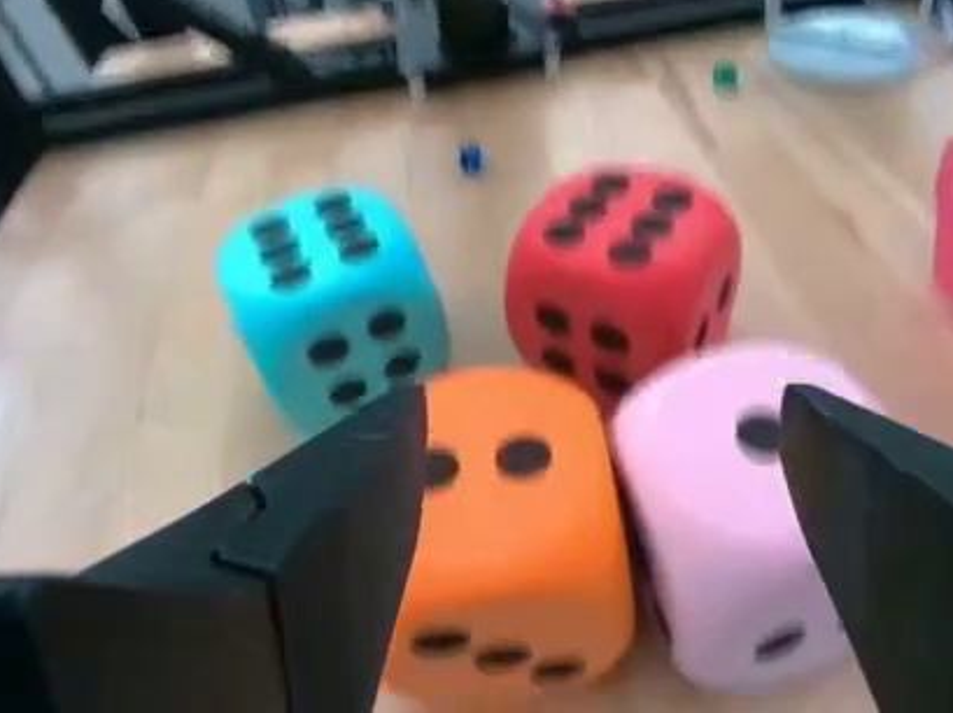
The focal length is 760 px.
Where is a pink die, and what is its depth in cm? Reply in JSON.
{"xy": [739, 588], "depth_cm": 19.4}
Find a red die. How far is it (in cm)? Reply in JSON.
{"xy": [625, 257], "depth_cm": 28.5}
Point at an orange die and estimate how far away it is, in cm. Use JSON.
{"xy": [516, 609], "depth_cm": 20.1}
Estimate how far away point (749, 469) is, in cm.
20.9
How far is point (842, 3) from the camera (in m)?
0.608
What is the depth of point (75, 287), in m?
0.443
